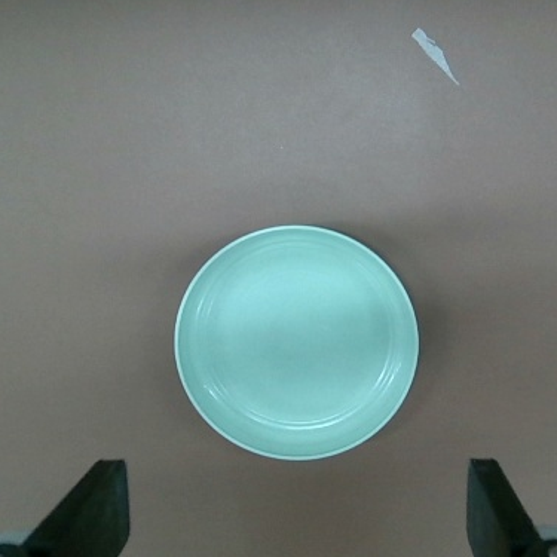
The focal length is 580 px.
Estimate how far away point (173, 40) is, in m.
0.454
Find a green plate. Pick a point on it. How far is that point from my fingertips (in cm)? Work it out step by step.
Where the fingertips would meet: at (299, 472), depth: about 16.4 cm
Green plate: at (296, 326), depth: about 48.6 cm
Ahead = object depth - fingertip depth = 48.6 - 16.4 = 32.2 cm
Right of the fingertips: about -2.3 cm
Down from the fingertips: about -0.2 cm
Total distance = sqrt(ahead^2 + right^2 + down^2) = sqrt(32.2^2 + (-2.3)^2 + (-0.2)^2) = 32.3 cm
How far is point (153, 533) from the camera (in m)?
0.520
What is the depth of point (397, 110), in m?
0.464
